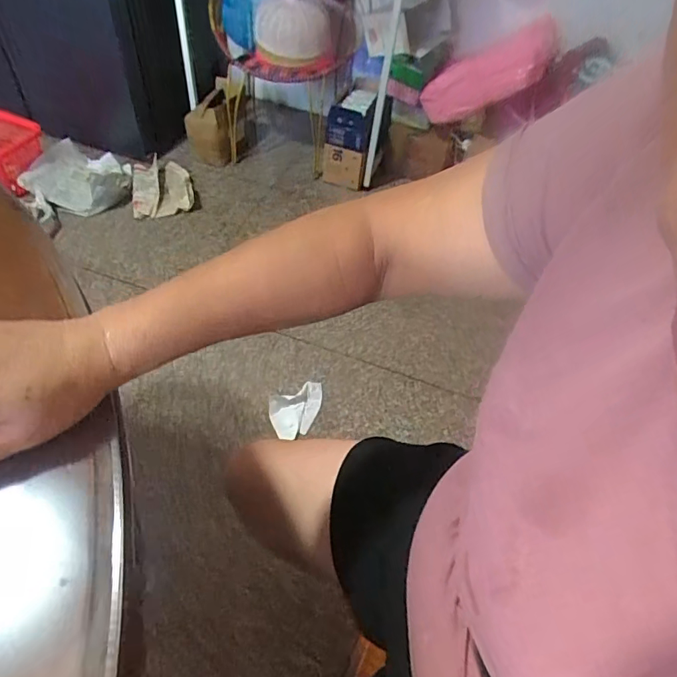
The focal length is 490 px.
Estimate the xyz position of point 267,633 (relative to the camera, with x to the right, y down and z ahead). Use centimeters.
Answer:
(-12.8, 53.0, 88.0)

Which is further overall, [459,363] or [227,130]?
[227,130]

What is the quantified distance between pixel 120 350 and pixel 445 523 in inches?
10.27

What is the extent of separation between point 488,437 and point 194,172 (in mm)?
1590

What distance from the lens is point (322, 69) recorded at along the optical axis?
1.416 metres

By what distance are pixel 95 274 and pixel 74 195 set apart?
288mm

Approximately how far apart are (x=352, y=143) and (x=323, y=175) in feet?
0.512

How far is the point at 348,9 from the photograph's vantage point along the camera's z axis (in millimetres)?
1317

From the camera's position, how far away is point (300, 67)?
1392mm

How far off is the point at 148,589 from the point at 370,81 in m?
1.367

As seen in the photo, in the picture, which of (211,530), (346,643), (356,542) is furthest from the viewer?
(211,530)

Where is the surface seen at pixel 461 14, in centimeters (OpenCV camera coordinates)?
(33.8, -88.6, 134.1)

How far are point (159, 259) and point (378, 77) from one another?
2.650ft

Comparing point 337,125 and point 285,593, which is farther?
point 337,125

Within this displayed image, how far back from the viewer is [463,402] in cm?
121.0

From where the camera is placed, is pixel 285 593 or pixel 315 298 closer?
pixel 315 298

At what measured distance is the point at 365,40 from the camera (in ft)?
4.638

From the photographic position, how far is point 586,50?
1.338 m

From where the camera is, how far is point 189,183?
1.539m

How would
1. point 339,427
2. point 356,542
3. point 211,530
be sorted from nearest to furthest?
point 356,542, point 211,530, point 339,427

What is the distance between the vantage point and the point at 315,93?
1523mm

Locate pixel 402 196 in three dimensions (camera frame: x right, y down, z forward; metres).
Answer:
(0.045, -0.099, 0.343)

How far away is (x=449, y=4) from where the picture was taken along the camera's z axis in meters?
1.320
